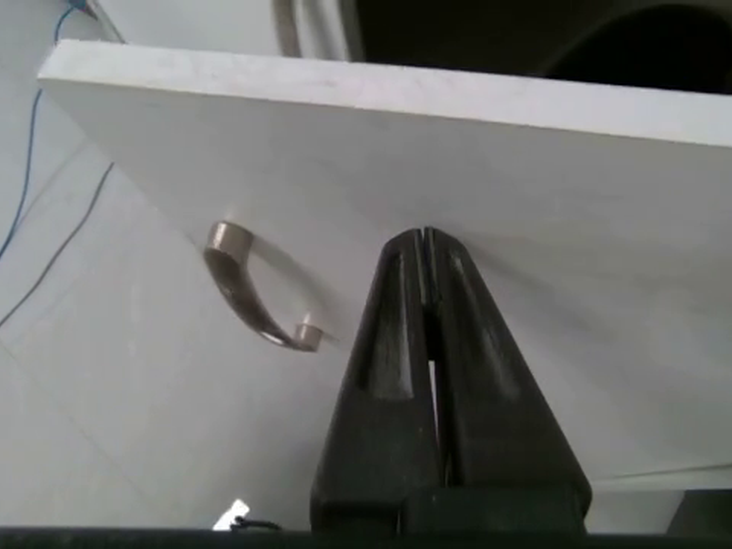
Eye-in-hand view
Q1. what depth is pixel (150, 317) at
Roughly is fine. Write numbers in words.
A1. one hundred thirteen centimetres

Q2. Give the depth of pixel (247, 497) relative to the camera. Roughly is fine. Write numbers in words.
A2. ninety-five centimetres

Q3. What depth does the camera see pixel (163, 468) at? Roughly is fine. Write numbers in words.
A3. one hundred centimetres

Q4. Report the depth value at pixel (37, 37). Roughly is fine. Write numbers in words.
A4. one hundred fifty-five centimetres

Q5. Could you check which is nearer to the camera, pixel (209, 504) or pixel (119, 305)?
A5. pixel (209, 504)

Q6. Does pixel (330, 388) fall at a range of less than 50 centimetres from the camera?
A6. no

